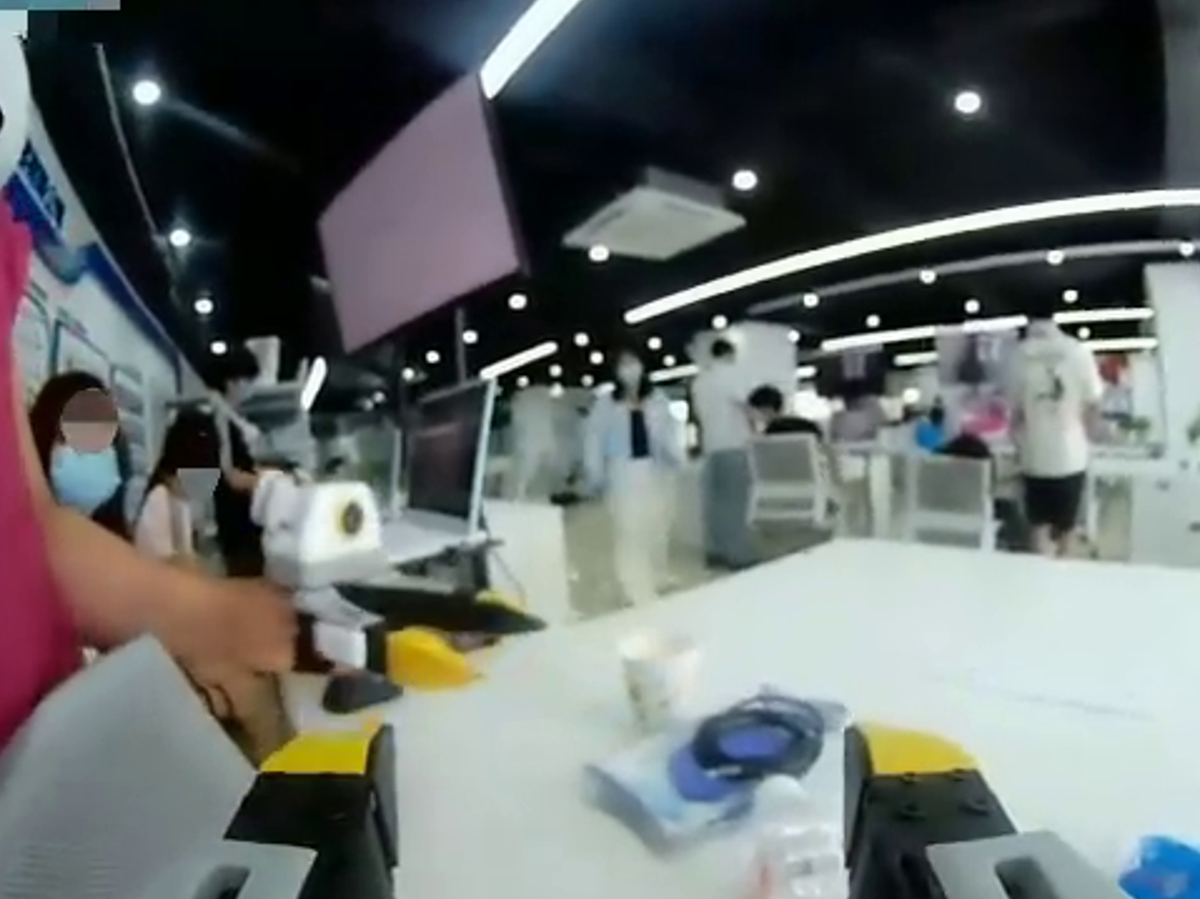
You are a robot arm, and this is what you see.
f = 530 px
After turning this image 90 degrees to the right, is the bottle at (800, 880) in the top or bottom half?
bottom

A robot must accept the correct claim about distance to the camera. Which does it accept: the paper cup is nearer or the bottle at (800, 880) is nearer?
the bottle is nearer

